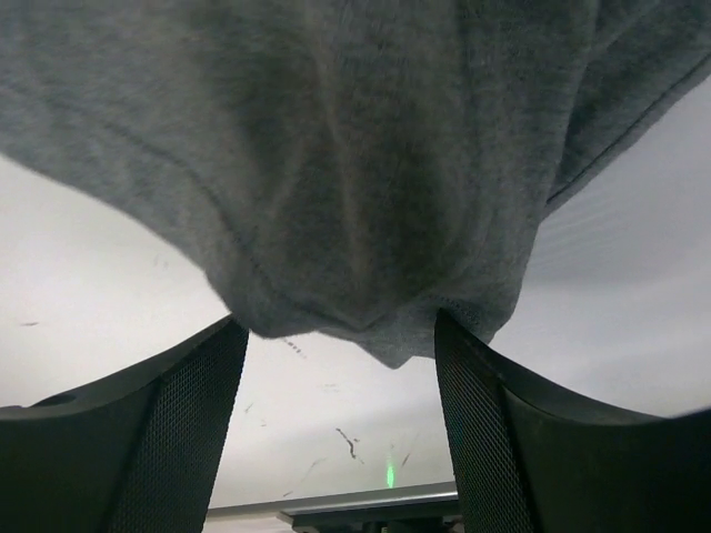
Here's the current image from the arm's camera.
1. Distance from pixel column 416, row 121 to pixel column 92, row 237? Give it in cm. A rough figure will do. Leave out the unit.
14
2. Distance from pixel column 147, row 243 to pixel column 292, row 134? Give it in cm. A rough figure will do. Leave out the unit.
10
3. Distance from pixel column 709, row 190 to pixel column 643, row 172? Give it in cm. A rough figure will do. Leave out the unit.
2
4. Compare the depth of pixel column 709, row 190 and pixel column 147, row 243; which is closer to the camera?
pixel column 709, row 190
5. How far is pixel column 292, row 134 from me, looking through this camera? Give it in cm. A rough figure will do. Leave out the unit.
11
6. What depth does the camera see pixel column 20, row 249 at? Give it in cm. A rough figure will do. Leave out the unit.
19
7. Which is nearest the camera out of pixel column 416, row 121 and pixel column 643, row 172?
pixel column 416, row 121
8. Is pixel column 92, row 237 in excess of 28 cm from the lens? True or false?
False
